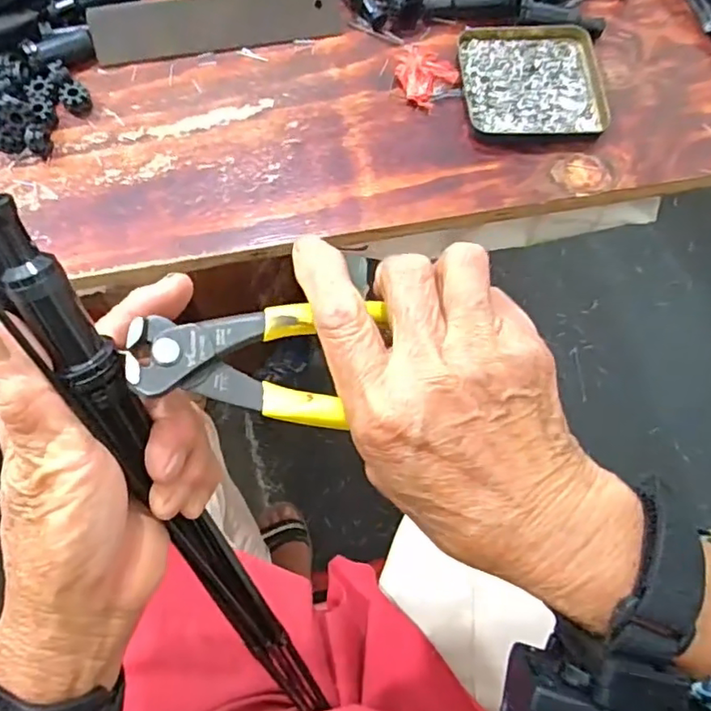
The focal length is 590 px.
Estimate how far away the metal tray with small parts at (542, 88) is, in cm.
41.9
